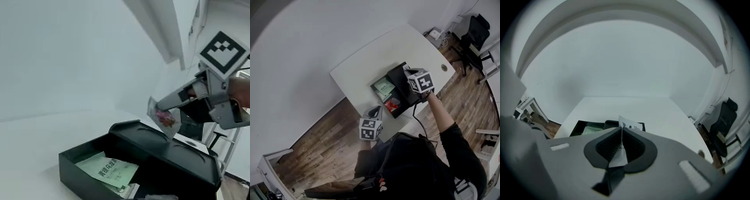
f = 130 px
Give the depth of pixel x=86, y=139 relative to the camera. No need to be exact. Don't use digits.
Thirty-six centimetres

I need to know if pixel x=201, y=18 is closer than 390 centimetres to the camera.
Yes

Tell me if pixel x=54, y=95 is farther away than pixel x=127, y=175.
Yes

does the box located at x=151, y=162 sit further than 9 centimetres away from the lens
Yes

